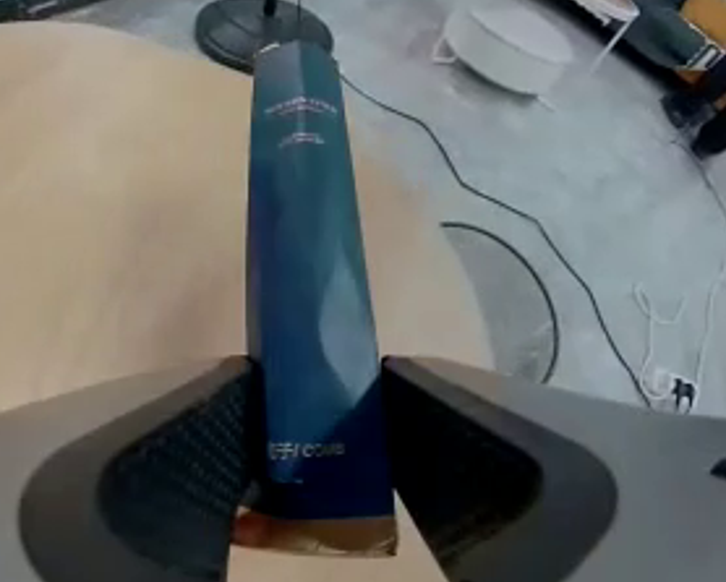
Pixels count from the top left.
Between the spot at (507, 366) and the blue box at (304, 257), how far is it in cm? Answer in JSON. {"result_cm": 75.2}
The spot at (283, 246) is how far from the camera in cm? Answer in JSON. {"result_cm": 10.7}
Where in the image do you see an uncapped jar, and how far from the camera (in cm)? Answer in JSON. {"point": null, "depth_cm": null}
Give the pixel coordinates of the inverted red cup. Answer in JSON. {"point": null}
